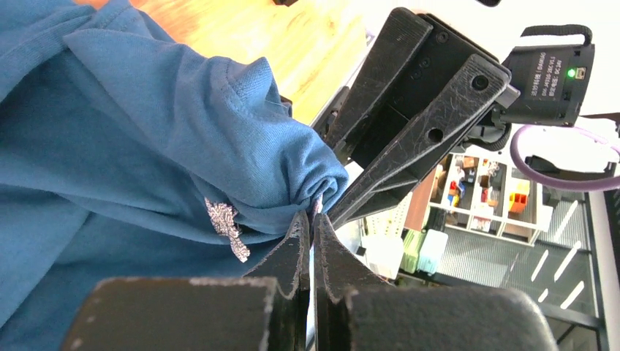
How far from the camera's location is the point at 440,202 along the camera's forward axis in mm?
4442

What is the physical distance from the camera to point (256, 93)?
14.8cm

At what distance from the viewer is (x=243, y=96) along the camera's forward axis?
0.471ft

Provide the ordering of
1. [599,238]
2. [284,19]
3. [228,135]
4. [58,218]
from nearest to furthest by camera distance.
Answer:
1. [228,135]
2. [58,218]
3. [284,19]
4. [599,238]

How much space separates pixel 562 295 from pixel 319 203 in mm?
4975

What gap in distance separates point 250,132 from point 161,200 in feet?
0.31

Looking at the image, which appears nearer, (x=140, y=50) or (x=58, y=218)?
(x=140, y=50)

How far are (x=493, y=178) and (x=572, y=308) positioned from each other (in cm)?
182.6

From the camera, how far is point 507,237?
4305 millimetres

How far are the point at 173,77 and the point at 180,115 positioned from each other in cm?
2.5

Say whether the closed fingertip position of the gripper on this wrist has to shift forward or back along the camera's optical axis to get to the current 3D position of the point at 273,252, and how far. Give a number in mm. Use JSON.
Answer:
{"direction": "back", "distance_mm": 54}

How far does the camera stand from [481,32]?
0.518 feet

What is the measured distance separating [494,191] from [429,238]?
1.33 m

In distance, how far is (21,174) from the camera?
171 millimetres

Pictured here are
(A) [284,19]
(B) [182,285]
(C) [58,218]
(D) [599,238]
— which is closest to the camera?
(B) [182,285]

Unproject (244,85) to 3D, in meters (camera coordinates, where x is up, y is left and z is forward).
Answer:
(0.043, 0.033, 0.144)

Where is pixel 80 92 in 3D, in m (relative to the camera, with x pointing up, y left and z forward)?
(0.051, 0.141, 0.186)

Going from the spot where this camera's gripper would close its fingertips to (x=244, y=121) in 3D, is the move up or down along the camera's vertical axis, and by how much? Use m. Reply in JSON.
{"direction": "up", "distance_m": 0.043}

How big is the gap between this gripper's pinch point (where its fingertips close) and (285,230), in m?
0.02

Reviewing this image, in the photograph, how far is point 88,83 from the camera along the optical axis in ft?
0.59

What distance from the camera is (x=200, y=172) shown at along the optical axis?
0.15 metres

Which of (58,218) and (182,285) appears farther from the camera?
(58,218)

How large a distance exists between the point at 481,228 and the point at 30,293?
4954 mm

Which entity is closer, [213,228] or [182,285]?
[182,285]

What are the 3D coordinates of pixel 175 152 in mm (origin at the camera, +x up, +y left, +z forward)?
(13, 68, 152)

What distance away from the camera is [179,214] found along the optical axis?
198mm

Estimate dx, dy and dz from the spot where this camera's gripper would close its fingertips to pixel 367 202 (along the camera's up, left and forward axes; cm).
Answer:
(0.2, -3.4, 5.0)
